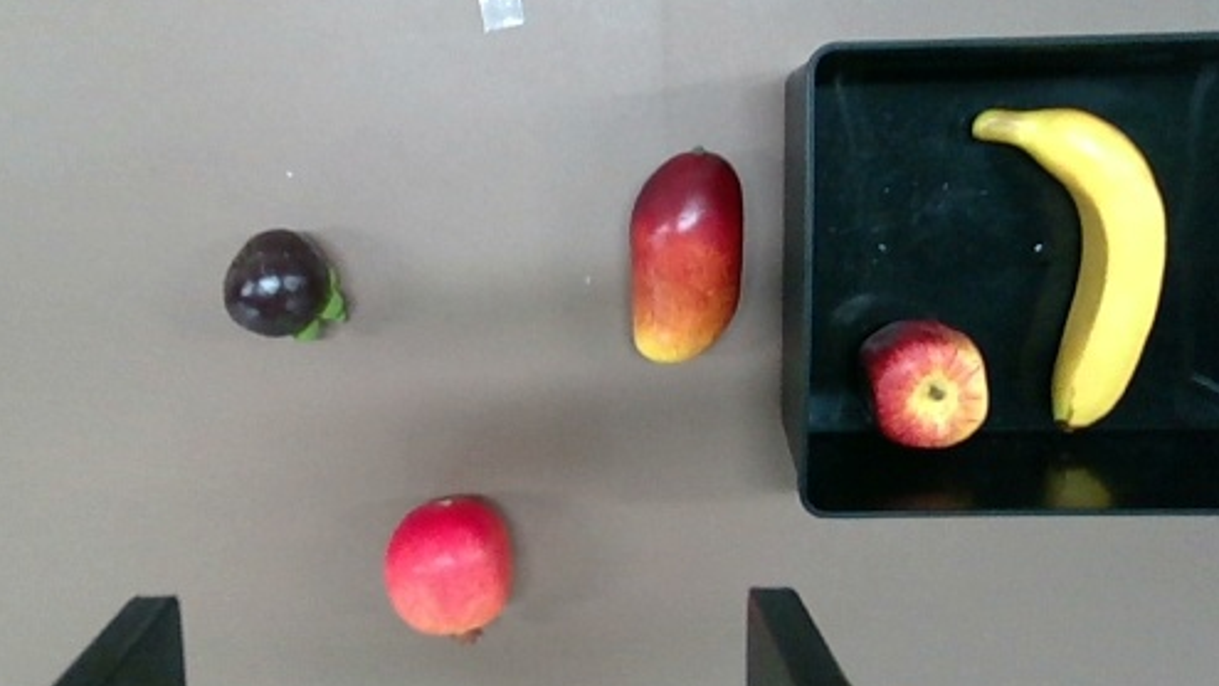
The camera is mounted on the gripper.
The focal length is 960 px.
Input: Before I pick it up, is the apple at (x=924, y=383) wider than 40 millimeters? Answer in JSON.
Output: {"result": true}
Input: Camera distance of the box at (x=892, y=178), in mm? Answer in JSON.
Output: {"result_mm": 556}
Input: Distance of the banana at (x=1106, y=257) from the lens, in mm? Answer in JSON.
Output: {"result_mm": 520}
